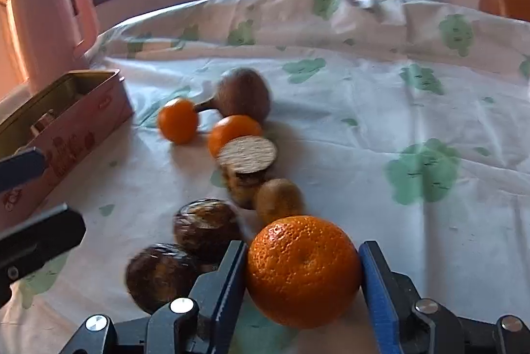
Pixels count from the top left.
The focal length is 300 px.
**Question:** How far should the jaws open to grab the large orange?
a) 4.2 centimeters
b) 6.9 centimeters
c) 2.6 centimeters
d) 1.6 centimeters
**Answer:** a)

